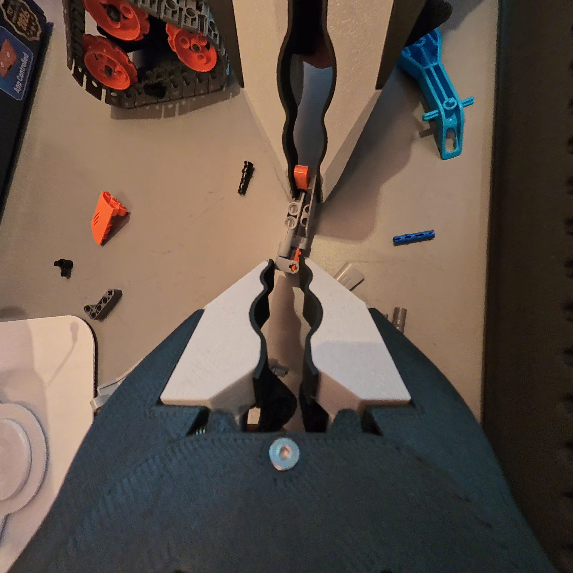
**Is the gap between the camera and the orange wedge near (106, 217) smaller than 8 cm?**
Nope.

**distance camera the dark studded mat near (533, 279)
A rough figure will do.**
12 cm.

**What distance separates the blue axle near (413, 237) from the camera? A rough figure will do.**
15 cm.

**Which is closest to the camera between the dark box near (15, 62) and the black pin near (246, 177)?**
The black pin.

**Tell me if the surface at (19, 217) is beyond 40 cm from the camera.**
Nope.

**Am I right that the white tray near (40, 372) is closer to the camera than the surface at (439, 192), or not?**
Nope.

